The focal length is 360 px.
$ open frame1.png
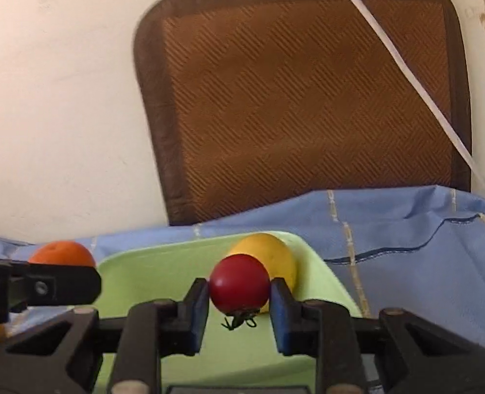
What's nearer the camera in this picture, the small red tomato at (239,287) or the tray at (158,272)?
the small red tomato

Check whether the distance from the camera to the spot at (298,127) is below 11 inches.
no

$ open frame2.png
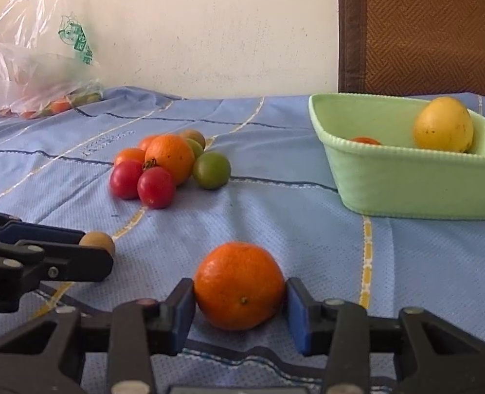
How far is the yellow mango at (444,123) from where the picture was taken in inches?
11 inches

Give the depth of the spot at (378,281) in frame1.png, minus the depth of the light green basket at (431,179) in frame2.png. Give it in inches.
4 inches

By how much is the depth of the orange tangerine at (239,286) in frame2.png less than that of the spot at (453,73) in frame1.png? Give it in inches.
9 inches

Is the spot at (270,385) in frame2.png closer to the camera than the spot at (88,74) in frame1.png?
yes

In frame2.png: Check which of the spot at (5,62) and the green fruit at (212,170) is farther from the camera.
the spot at (5,62)

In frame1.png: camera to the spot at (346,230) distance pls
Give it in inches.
14 inches

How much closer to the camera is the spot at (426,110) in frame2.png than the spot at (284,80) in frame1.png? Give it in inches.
3 inches

